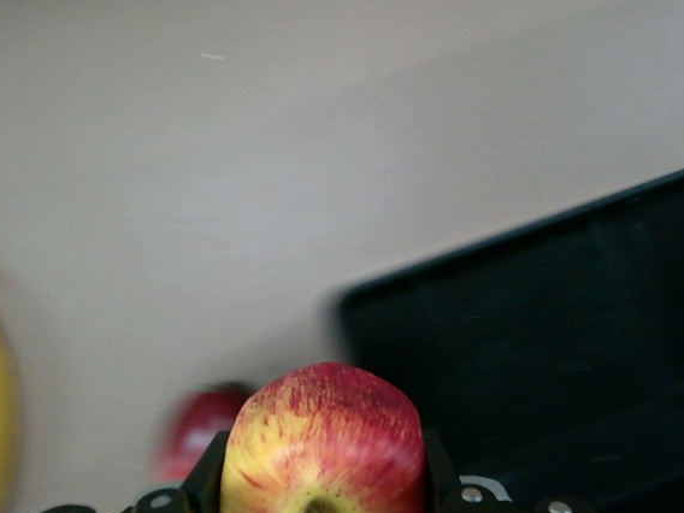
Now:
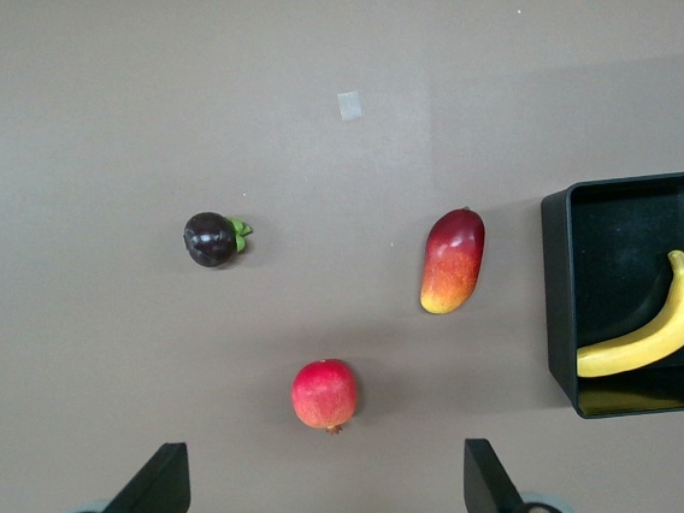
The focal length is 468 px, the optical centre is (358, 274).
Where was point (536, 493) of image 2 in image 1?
out of view
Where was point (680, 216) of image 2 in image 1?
[559, 284]
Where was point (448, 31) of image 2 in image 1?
[118, 117]
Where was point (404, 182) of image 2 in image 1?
[121, 363]
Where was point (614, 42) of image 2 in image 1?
[374, 66]
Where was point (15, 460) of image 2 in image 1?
out of view
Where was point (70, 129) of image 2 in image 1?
out of view
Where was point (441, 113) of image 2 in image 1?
[146, 241]
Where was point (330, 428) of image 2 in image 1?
out of view
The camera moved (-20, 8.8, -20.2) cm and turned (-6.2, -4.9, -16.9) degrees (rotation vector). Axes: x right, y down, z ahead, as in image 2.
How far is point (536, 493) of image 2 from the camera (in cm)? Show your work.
Same point in image 1: out of view, so can't triangulate
Estimated depth ~ 59.8 cm
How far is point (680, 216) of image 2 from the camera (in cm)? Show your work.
Same point in image 1: (559, 284)
Lens distortion: small
With the camera's turn undone = (559, 284) rotated by (6.2, 4.9, 16.9) degrees = (602, 300)
Shift in y = 300 - 216 = 84 px
Pixels from centre = 300 - 274 = 26 px
Depth = (focal length * move down - pixels from centre * move ahead) / shift = (468 * 8.8 - 26 * (-20.2)) / 84 = (4118.4 - (-525.2)) / 84 = 4643.6 / 84 = 55.3 cm
